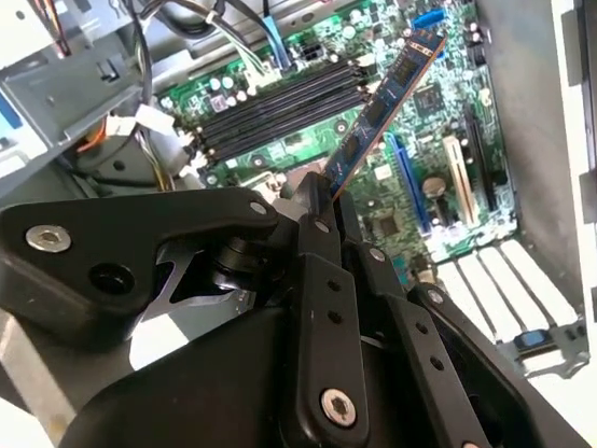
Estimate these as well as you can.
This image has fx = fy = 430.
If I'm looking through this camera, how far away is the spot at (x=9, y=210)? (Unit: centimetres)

From where the picture was taken, the spot at (x=9, y=210) is about 7.0 centimetres away.

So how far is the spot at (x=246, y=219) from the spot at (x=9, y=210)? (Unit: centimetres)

The direct distance between the spot at (x=246, y=219) and the spot at (x=9, y=210) works out to 4.9 centimetres.

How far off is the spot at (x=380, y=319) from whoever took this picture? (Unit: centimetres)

In camera coordinates, the spot at (x=380, y=319) has a depth of 9.6 centimetres.

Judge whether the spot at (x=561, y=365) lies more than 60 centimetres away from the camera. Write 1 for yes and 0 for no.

0

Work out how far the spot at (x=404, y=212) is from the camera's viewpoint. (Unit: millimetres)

In camera coordinates, the spot at (x=404, y=212) has a depth of 387 millimetres.

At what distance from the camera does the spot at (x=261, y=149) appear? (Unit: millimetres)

Looking through the camera, the spot at (x=261, y=149) is about 354 millimetres away.

